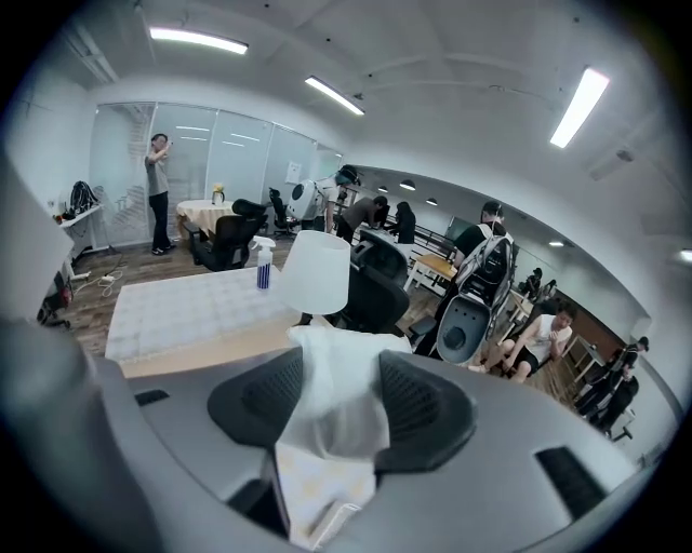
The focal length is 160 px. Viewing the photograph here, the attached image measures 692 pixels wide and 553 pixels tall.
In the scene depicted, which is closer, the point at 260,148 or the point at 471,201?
the point at 260,148

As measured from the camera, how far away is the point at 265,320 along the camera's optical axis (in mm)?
591

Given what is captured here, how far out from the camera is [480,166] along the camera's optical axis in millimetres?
2106

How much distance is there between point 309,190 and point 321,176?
2909 mm

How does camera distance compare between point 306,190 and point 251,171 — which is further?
point 251,171

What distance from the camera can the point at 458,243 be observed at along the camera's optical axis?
1062 millimetres

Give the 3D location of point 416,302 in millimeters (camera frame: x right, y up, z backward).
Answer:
(1317, -541, -2755)

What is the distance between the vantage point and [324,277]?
15.63 inches

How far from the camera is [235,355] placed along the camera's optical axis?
42.0 cm

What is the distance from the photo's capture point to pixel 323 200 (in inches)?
64.46

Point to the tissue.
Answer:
(331, 404)

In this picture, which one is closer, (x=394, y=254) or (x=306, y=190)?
(x=394, y=254)

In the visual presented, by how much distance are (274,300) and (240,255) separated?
1.14m

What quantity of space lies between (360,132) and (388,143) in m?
1.08

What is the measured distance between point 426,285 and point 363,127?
444.6 cm

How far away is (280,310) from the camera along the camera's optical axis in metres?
0.66

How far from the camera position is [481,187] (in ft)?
7.17

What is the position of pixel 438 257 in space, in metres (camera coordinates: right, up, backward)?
(1.798, 0.288, -2.827)
